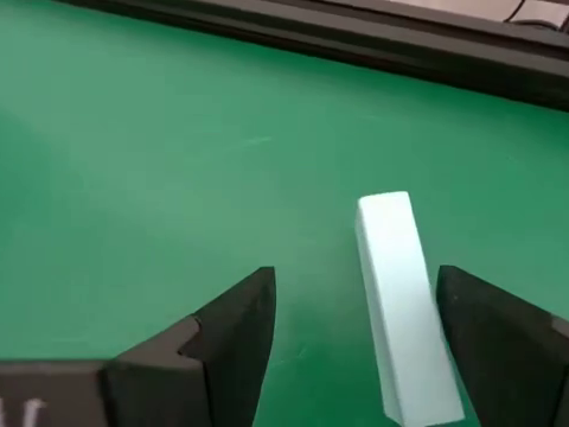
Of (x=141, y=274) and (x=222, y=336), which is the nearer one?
(x=222, y=336)

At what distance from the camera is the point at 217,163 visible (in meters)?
0.153

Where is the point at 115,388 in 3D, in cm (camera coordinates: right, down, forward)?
(-1.6, 1.7, 3.8)

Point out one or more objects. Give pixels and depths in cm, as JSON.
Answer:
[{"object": "mint green bar", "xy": [401, 305], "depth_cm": 10.4}]

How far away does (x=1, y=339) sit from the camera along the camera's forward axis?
0.142 m

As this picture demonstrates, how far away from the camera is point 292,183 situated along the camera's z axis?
0.473 ft

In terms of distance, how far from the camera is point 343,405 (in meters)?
0.115

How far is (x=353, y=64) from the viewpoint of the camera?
15.8 centimetres

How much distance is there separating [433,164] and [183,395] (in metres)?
0.117

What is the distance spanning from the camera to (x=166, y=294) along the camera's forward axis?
0.137m

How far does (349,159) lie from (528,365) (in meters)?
0.095

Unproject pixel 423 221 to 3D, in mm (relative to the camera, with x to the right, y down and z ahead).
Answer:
(49, 3, 130)

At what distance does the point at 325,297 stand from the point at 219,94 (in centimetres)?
9.5

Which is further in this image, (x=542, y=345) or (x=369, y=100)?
(x=369, y=100)

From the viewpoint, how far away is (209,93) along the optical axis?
0.166 meters

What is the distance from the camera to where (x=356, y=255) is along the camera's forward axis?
0.131 meters

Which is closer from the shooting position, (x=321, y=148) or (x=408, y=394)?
(x=408, y=394)
